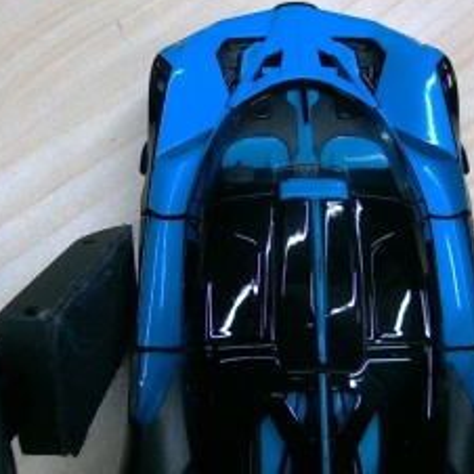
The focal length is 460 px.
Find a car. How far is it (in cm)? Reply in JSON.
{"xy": [309, 334], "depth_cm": 6.9}
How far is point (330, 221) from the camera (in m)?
0.07
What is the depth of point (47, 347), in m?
0.06
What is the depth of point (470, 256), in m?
0.08
